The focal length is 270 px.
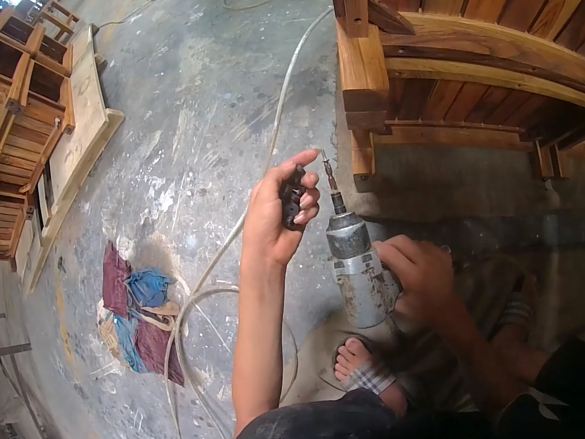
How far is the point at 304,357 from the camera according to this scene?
54.6 centimetres

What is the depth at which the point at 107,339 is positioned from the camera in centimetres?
70.5

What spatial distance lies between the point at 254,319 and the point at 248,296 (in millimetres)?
29

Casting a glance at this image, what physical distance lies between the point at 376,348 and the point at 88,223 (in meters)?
1.010

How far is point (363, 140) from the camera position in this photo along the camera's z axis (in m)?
0.507

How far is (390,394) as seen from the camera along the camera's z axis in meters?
0.411

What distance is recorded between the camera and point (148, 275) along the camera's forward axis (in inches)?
26.55

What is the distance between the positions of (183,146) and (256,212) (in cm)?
51.8

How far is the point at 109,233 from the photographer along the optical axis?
73.8 cm

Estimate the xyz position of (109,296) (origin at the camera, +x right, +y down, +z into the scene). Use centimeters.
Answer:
(-61.4, 24.9, 70.7)

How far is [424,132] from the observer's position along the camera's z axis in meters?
0.496

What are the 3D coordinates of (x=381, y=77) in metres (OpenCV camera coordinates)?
(0.081, -0.133, 0.214)

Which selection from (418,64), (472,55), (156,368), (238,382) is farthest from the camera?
(156,368)

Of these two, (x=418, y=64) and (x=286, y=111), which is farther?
(x=286, y=111)

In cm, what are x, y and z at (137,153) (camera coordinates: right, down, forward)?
(-49.6, -21.1, 73.0)

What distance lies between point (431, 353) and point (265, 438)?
49.4 centimetres

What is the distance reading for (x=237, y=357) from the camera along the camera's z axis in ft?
0.997

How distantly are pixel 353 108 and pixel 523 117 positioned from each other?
464 mm

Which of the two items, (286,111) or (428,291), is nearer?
(428,291)

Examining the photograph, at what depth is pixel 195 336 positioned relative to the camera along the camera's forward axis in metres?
0.618

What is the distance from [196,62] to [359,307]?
846mm

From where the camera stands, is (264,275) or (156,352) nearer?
(264,275)

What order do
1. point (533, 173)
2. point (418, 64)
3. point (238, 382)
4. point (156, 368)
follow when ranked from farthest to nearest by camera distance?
point (156, 368) → point (533, 173) → point (238, 382) → point (418, 64)
